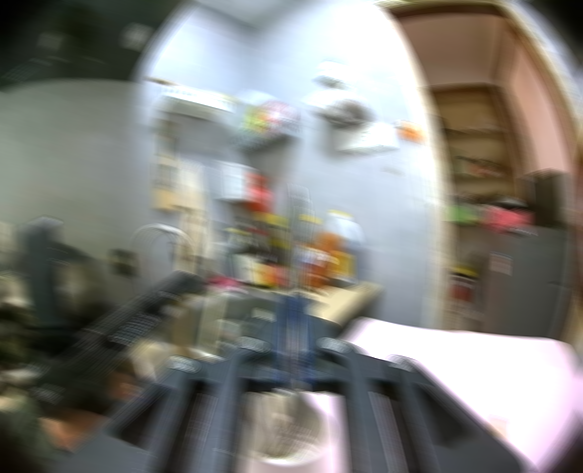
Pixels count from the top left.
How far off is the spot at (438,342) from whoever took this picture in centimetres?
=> 30.3
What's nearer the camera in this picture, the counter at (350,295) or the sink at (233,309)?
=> counter
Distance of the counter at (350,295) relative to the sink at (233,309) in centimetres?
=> 40.5
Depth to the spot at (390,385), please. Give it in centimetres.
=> 6.0
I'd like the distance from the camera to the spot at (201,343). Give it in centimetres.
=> 65.0
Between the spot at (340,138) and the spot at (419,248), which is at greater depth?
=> spot at (340,138)
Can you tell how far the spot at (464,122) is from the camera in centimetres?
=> 130.2
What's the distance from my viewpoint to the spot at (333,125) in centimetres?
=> 75.9
